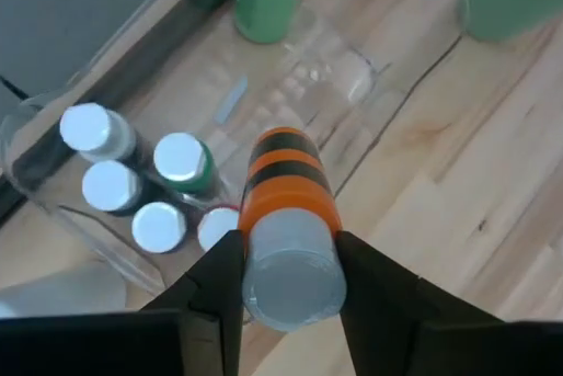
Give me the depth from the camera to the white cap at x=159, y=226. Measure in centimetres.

18.5 centimetres

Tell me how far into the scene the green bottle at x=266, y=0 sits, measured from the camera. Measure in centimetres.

23.9 centimetres

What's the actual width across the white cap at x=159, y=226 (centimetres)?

2.8 centimetres

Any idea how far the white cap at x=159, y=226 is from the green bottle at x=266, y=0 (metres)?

0.165 metres

